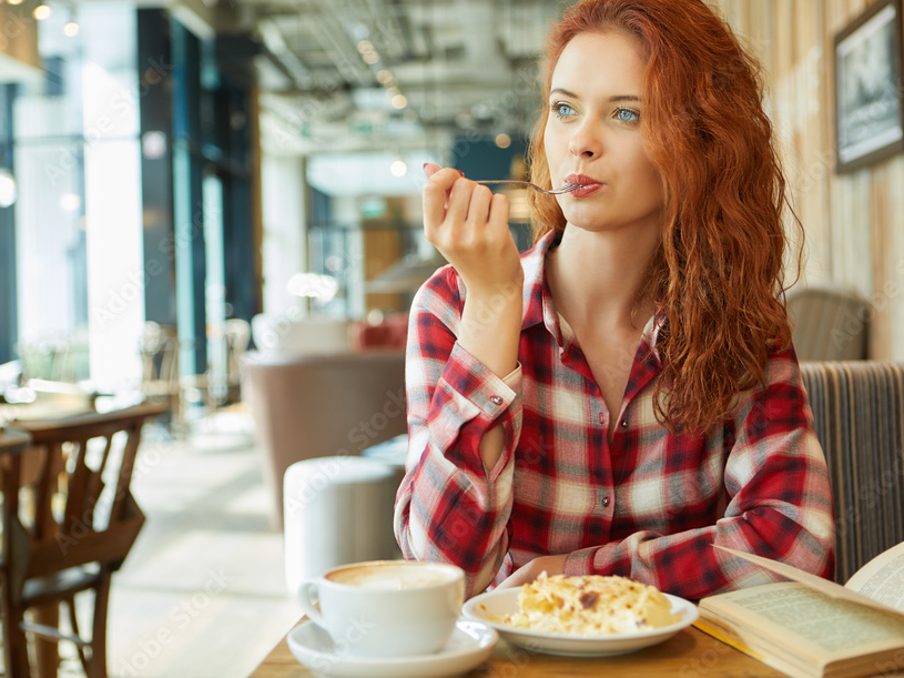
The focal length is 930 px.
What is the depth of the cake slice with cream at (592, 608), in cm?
72.4
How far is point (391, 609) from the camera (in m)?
0.64
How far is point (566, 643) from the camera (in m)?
0.69
